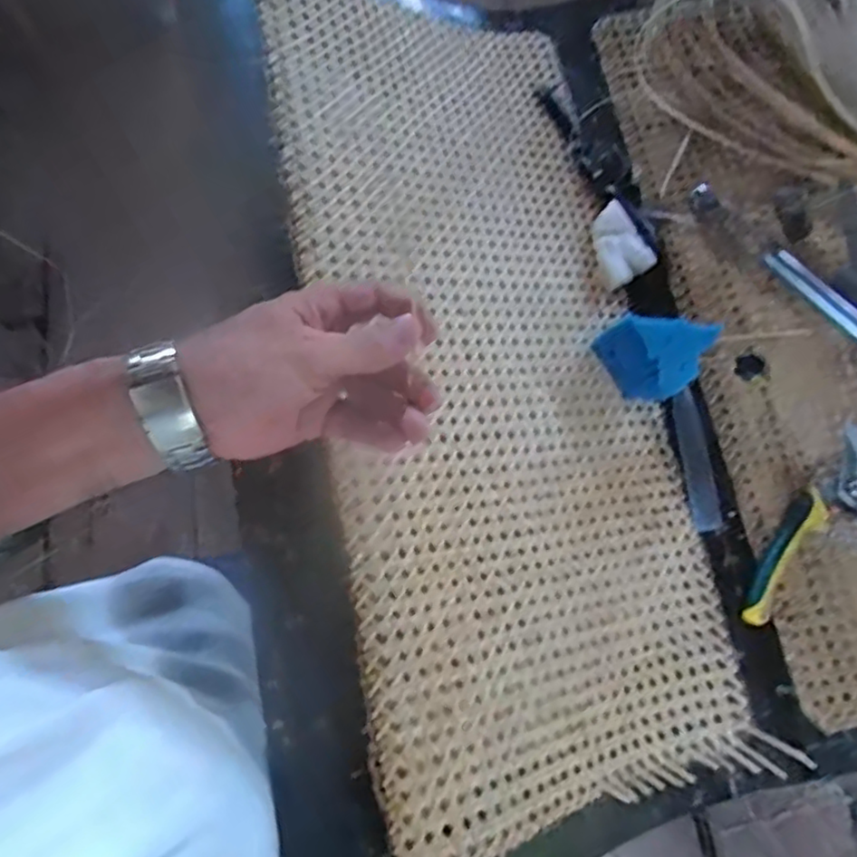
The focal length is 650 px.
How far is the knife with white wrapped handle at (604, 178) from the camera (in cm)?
61.2
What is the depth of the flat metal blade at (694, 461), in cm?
56.0
